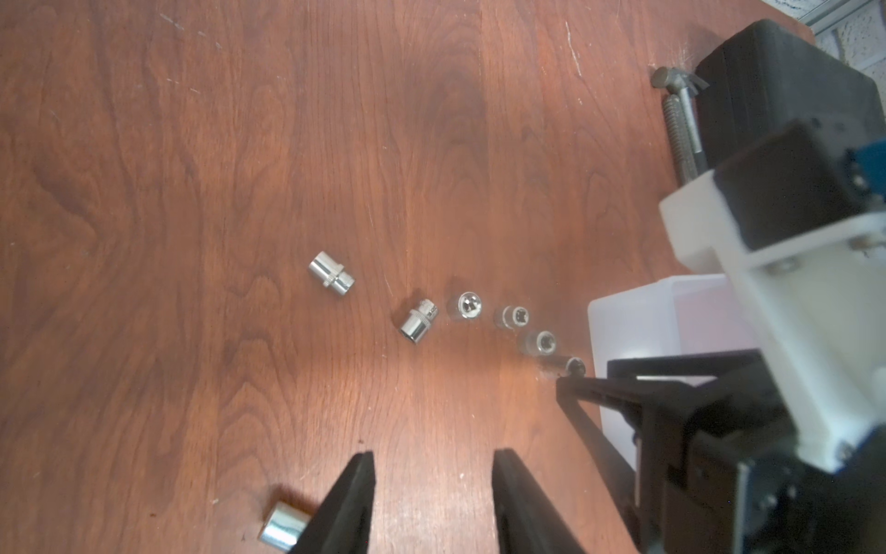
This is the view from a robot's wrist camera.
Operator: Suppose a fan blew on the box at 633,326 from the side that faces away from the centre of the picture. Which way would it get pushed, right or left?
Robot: left
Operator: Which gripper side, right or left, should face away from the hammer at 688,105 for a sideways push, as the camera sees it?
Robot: left
